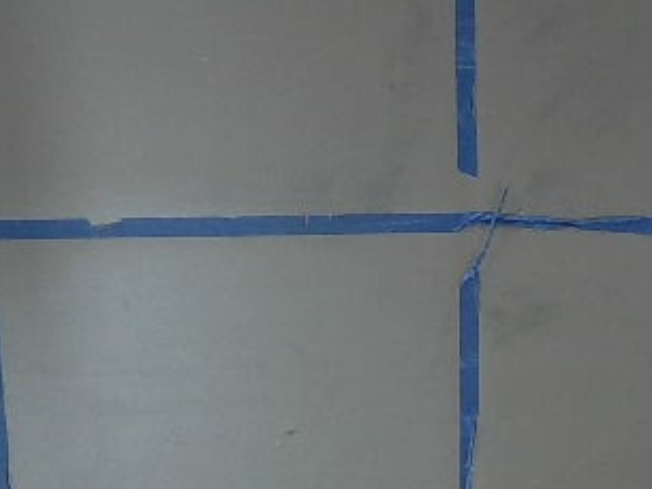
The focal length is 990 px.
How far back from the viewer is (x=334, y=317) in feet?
1.666

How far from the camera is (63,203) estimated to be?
20.19 inches

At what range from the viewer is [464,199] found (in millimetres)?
490

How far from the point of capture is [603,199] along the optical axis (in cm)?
48.3

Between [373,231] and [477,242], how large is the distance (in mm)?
53

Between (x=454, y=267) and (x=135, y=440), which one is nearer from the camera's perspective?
(x=454, y=267)

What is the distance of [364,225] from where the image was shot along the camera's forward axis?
1.634 ft

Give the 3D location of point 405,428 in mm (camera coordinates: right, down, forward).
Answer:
(41, 96, 514)

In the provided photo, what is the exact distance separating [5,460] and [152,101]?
0.204 metres

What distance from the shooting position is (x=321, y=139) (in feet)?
1.617

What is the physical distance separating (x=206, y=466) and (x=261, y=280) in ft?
0.343

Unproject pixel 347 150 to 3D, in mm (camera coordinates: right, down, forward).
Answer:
(11, -46, 492)

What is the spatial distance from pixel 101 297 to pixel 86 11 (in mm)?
141

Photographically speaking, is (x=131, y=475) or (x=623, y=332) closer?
(x=623, y=332)

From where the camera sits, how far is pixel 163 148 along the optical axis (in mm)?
502

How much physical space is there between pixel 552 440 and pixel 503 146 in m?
0.156

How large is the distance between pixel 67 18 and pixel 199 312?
15.6 centimetres

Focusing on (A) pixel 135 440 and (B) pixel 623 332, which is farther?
(A) pixel 135 440

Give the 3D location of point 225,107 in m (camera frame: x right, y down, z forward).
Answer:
(-0.048, -0.067, 0.495)

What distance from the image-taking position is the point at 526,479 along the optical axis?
1.680 feet

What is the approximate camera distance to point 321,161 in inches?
19.47
